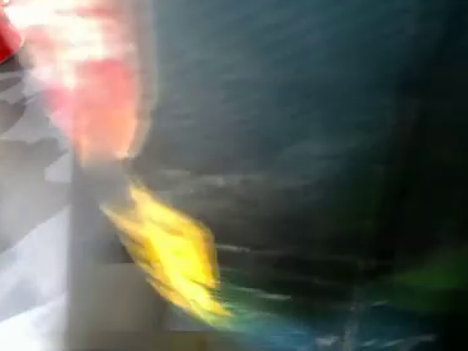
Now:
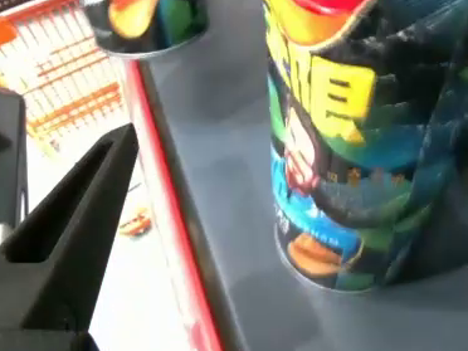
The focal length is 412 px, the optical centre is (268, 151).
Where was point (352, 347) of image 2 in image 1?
out of view
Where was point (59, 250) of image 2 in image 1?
on the gripper
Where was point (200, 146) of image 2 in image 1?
out of view
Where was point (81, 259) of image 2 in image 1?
on the gripper
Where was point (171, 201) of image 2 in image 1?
out of view
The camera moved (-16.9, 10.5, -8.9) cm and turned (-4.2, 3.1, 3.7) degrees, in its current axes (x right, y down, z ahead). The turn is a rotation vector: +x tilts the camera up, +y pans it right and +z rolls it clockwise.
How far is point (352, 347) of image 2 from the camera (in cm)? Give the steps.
Same point in image 1: out of view, so can't triangulate
Depth by eye ~ 18.7 cm
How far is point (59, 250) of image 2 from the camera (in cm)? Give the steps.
Same point in image 1: it moves with the camera, so can't triangulate
Depth by eye ~ 7.8 cm
